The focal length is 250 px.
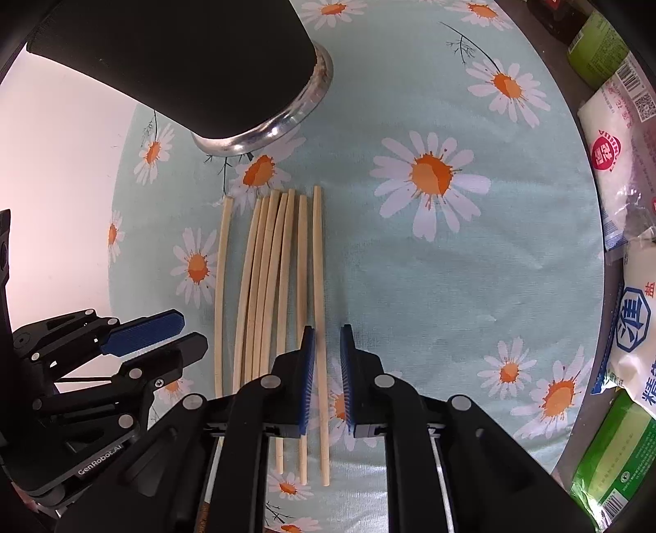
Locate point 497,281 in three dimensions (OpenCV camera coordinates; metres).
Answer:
(0.088, 0.004, 0.107)

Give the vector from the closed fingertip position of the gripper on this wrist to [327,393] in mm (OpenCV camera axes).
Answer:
(0, 33, 3)

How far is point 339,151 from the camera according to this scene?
0.129 meters

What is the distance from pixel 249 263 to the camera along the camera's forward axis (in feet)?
0.466

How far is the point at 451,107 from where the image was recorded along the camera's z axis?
0.361 ft

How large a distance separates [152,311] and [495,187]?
0.844 feet

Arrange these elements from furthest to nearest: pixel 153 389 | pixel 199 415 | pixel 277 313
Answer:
pixel 277 313 > pixel 153 389 > pixel 199 415

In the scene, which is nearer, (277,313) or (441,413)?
(441,413)

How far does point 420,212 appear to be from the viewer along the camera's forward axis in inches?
4.65

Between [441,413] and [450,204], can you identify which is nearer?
[441,413]

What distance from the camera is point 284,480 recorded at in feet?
0.467

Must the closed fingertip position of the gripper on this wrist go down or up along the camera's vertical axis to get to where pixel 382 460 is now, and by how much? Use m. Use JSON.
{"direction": "down", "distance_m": 0.082}

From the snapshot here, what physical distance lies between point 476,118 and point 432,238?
0.081 m

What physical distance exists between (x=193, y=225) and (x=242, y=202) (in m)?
0.044

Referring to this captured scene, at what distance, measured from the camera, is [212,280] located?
153mm

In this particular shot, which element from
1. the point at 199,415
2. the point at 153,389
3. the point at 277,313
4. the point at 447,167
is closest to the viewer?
the point at 199,415

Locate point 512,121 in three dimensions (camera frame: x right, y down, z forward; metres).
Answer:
(0.112, -0.090, 0.099)

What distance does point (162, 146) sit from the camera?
0.567 feet

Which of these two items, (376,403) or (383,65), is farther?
(383,65)

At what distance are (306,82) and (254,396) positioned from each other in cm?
16.4

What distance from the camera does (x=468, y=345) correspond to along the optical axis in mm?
111

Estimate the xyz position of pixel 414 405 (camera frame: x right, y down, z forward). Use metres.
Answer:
(0.027, 0.040, 0.065)

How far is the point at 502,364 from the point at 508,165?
10.9cm

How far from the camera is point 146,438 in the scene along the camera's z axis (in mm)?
46

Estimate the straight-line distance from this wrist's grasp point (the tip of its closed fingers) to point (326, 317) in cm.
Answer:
1.3

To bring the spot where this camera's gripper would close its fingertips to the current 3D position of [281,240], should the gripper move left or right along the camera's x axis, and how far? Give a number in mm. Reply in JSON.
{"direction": "left", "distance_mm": 26}

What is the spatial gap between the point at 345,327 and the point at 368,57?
17.4 centimetres
